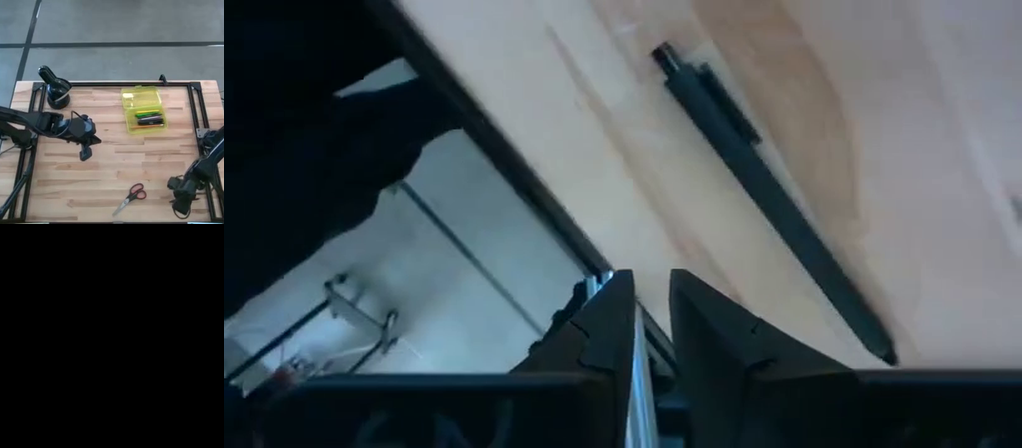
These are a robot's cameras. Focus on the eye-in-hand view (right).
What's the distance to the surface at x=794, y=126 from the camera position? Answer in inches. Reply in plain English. The surface at x=794, y=126 sits 5 inches from the camera.
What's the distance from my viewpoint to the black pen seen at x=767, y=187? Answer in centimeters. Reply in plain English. Looking through the camera, the black pen seen at x=767, y=187 is about 13 centimeters away.
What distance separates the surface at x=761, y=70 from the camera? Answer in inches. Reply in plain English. Looking through the camera, the surface at x=761, y=70 is about 5 inches away.
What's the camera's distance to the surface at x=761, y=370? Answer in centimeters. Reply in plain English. From the lens, the surface at x=761, y=370 is about 6 centimeters away.
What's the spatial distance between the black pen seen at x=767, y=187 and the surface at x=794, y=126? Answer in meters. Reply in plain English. Going straight from the black pen seen at x=767, y=187 to the surface at x=794, y=126 covers 0.02 meters.
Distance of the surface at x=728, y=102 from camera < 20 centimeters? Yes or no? yes
